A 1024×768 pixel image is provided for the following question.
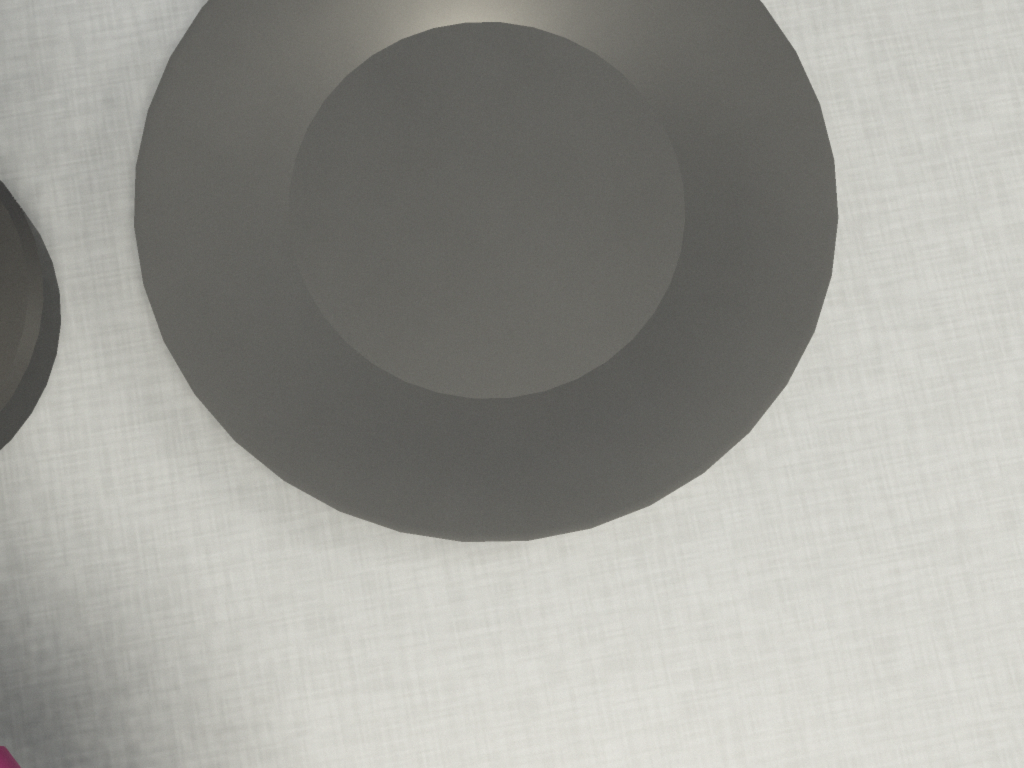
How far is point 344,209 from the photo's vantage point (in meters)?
0.619

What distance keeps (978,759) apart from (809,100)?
23.6 cm

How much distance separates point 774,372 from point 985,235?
101 mm

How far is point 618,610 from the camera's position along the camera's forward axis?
593 mm

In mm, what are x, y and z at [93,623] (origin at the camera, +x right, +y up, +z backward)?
(-141, -81, -586)

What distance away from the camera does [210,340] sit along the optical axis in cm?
59.5

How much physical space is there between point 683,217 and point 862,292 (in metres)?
0.070

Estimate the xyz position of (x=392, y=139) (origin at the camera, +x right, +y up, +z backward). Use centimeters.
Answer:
(-4.3, 8.8, -62.5)

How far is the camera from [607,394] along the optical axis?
1.977ft

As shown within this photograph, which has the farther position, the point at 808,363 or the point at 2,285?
the point at 808,363

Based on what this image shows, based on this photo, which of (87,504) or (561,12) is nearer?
(87,504)

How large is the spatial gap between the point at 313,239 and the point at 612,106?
0.119 m

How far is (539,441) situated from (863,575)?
0.121m

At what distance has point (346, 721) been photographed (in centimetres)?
58.2

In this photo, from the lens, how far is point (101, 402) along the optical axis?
1.981 ft

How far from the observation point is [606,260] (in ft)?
2.026

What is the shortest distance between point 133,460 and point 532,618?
0.148 meters

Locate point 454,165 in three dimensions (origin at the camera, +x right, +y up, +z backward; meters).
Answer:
(-0.021, 0.079, -0.624)

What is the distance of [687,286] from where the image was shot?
2.015ft

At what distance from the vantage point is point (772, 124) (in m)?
0.621
